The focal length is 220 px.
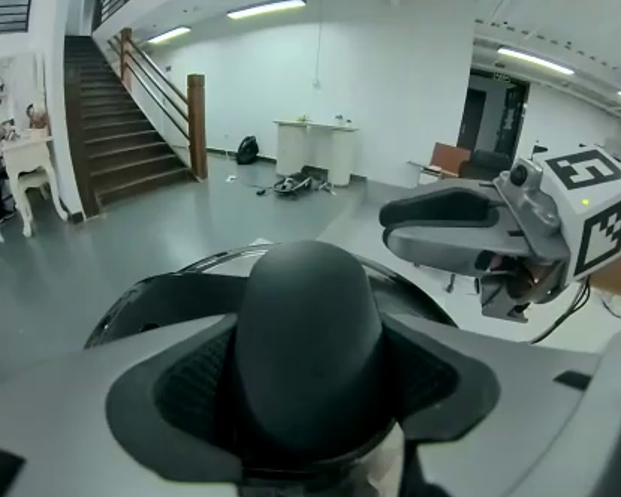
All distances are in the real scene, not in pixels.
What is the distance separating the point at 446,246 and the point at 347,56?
3242 millimetres

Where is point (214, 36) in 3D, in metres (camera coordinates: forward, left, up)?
(2.677, 1.704, 3.631)

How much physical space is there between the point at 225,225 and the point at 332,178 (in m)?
1.55

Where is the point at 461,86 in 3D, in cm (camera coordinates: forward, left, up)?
(193.9, -183.2, 182.6)

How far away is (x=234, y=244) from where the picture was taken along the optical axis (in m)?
1.57

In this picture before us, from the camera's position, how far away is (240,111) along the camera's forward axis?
322.4 cm

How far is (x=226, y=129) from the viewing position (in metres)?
3.50

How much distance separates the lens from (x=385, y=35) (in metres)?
1.93

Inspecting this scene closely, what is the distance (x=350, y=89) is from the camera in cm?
245.1

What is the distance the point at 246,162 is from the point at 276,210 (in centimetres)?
173.2

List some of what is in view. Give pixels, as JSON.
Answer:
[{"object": "black domed handle", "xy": [309, 342]}]

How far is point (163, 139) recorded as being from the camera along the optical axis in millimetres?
2478

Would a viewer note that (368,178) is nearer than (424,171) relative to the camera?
No

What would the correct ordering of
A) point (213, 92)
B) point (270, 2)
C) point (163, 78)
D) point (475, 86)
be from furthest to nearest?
1. point (475, 86)
2. point (213, 92)
3. point (163, 78)
4. point (270, 2)

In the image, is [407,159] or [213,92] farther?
[213,92]

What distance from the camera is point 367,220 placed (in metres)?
2.59

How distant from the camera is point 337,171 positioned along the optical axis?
8.756 ft

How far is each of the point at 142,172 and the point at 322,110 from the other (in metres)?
2.46
